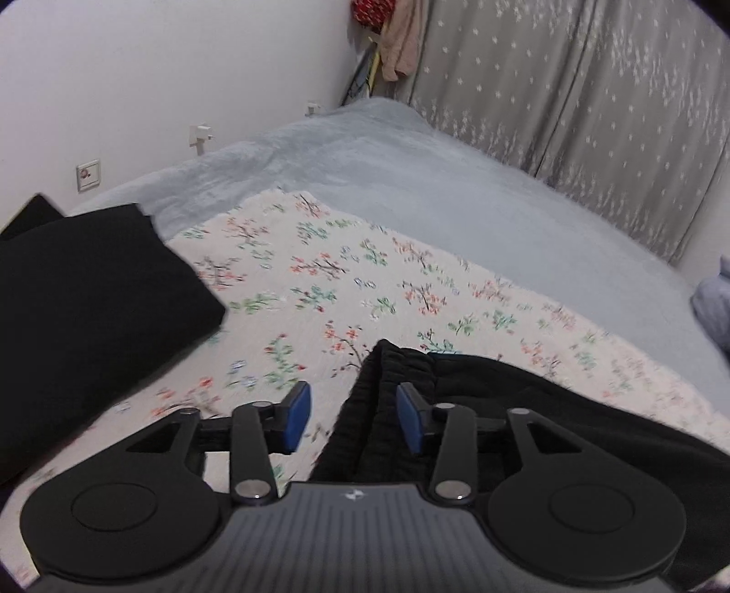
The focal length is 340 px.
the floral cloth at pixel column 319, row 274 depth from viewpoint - 34.5 centimeters
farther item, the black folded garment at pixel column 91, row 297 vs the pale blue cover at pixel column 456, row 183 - the pale blue cover
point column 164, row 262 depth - 23.8 centimeters
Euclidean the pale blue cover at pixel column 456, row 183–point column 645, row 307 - 52.0 centimeters
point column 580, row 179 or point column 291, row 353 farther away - point column 580, row 179
